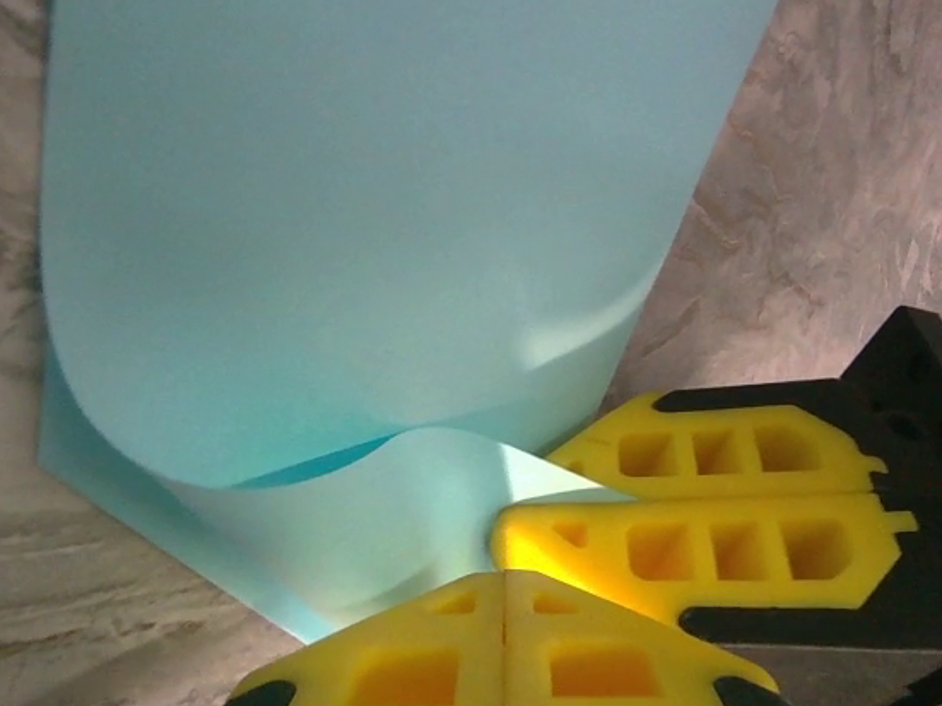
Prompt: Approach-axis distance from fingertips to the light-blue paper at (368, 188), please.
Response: 1.1cm

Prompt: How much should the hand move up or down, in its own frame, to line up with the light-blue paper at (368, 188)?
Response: up 5.5cm

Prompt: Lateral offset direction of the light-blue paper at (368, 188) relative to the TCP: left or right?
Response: left

